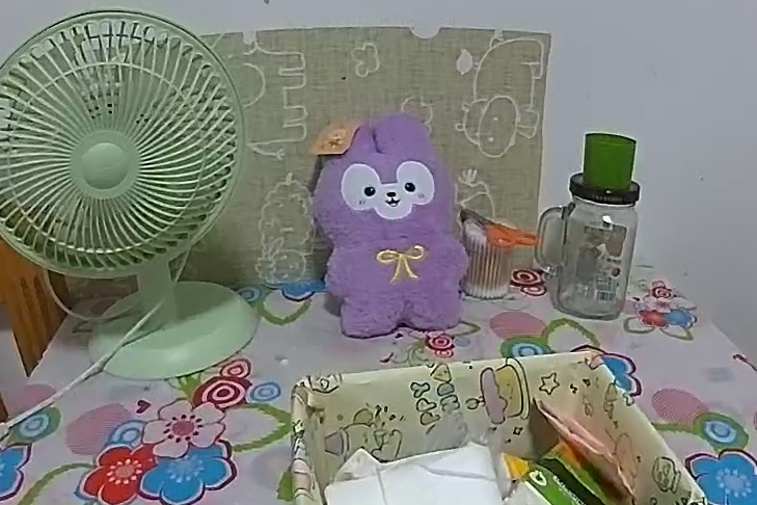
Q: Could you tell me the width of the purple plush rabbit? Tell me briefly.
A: Just about 12.5cm.
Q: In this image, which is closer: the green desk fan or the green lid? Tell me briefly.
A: The green desk fan is closer to the camera.
